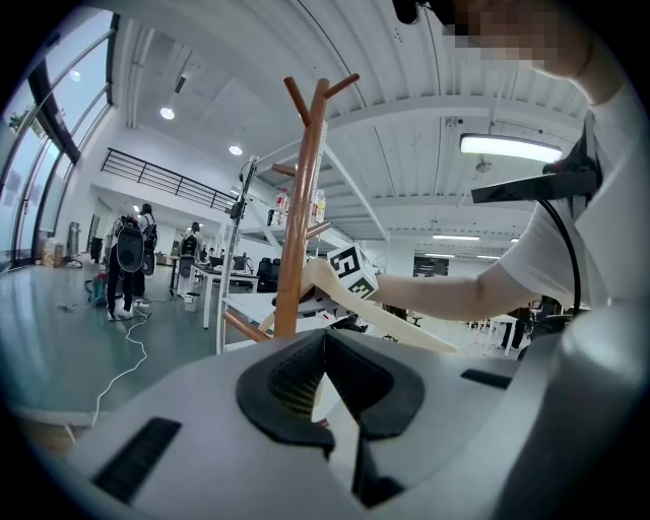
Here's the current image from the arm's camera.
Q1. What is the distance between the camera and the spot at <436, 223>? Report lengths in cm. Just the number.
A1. 374.7

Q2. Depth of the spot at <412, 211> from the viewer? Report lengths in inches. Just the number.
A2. 132.9

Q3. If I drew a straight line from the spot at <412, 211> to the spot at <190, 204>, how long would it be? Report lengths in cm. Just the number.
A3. 624.1

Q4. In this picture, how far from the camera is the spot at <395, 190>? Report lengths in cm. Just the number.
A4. 271.2

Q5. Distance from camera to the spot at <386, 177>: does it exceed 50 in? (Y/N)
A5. Y

